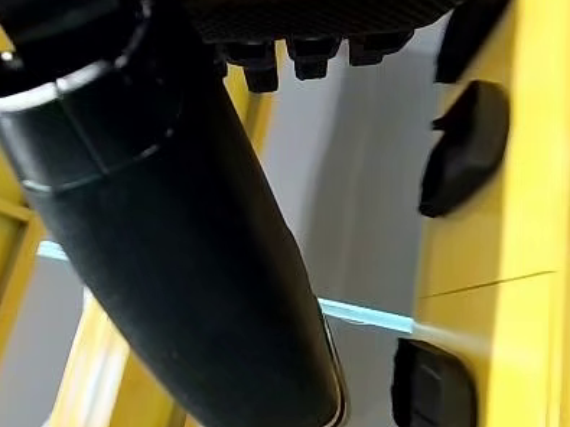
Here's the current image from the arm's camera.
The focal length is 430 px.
1. What distance separates point (x=106, y=209) from the camera? Spell it out.
six centimetres
2. Estimate the distance from the camera to point (x=212, y=269). Spell it out.
seven centimetres
3. What's the distance to point (x=224, y=126) from the camera position? Spell it out.
seven centimetres
4. Say the depth of point (x=120, y=290). Spell it out.
seven centimetres
5. Which has the larger depth value, point (x=241, y=15) or point (x=514, y=146)?
point (x=514, y=146)
6. I'd like to know the distance between point (x=514, y=146) and point (x=241, y=15). Spell it out.
forty-four centimetres
7. I want to know how far point (x=160, y=316) is from the camera. Spell it out.
seven centimetres
